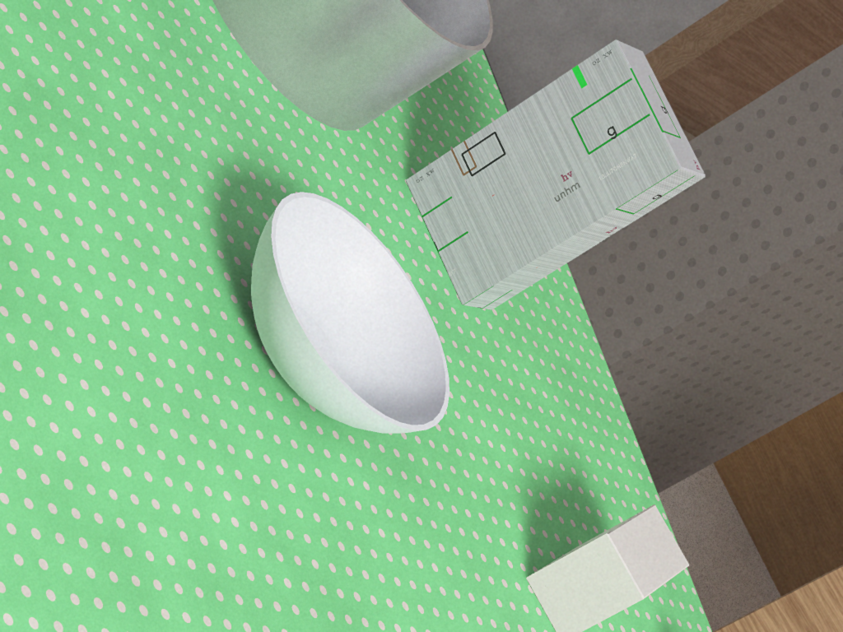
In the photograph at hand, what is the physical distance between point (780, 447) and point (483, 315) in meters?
2.974

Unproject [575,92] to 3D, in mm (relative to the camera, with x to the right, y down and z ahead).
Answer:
(92, -134, 1250)

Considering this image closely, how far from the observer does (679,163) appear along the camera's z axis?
1213 millimetres

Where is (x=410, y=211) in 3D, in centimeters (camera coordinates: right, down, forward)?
(-0.7, -6.4, 128.8)

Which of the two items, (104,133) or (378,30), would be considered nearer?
(104,133)

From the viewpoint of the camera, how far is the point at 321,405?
40.60 inches

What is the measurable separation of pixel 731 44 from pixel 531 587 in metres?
2.800

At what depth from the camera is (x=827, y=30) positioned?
3896mm

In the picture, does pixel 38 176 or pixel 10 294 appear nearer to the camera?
pixel 10 294

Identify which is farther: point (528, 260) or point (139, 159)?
point (528, 260)

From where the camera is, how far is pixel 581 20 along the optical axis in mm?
4269

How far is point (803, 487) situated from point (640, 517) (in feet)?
10.000

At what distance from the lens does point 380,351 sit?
111.9 cm

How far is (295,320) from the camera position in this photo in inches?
39.54

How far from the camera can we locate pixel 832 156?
2599 mm

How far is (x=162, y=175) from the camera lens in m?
1.062

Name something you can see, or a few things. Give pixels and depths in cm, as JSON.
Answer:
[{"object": "bowl", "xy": [346, 320], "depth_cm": 112.0}]

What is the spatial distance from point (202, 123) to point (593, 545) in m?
0.312
